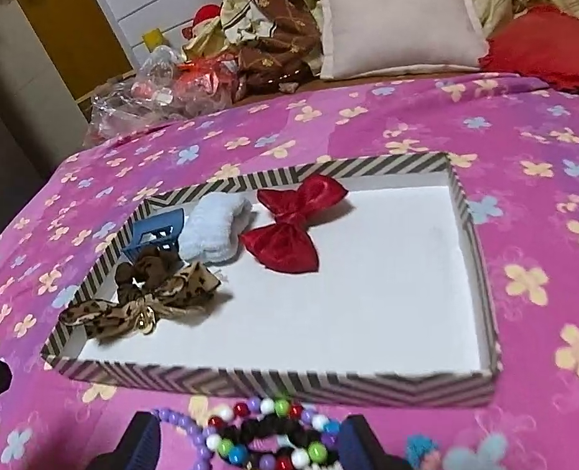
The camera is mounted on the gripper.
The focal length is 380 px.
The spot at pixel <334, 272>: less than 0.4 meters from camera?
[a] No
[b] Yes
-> [b]
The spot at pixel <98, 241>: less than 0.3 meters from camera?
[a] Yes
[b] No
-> [b]
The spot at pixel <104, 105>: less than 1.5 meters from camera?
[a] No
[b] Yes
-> [b]
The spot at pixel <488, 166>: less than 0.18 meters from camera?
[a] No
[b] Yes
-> [a]
